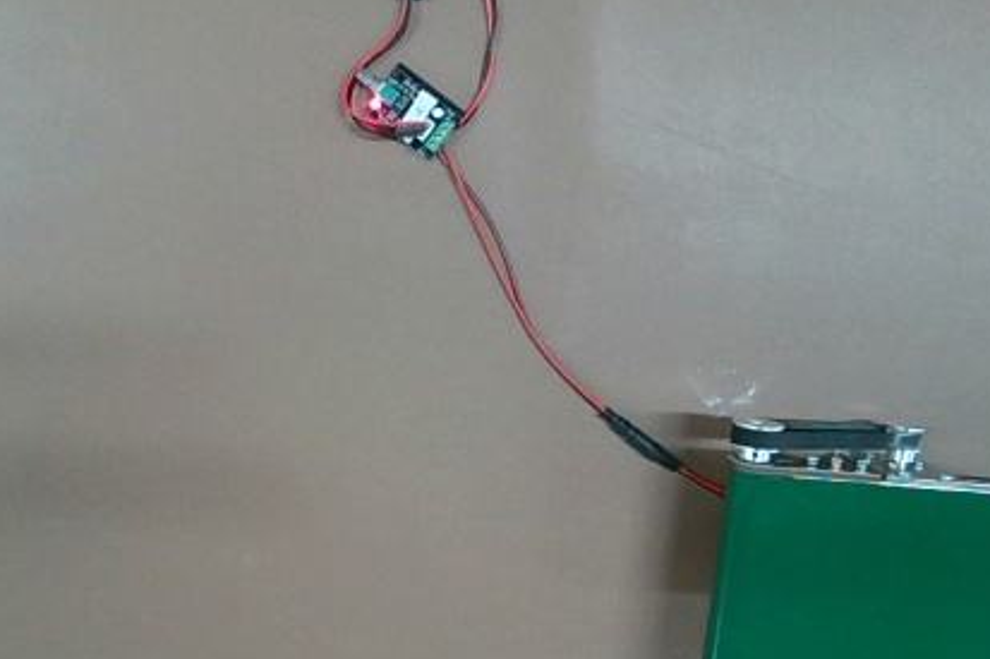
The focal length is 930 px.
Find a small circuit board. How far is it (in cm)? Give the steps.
Location: (411, 99)
Endpoints: (379, 85), (447, 138)
Span in the image = √((447 - 379)² + (138 - 85)²) = 86 px
Actual span ≈ 5.0 cm
Distance = focal length · actual span / span in the image = 930 · 5.0 / 86 = 54.1 cm
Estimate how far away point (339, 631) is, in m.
0.605
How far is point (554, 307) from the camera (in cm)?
57.2
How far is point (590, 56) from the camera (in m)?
0.548
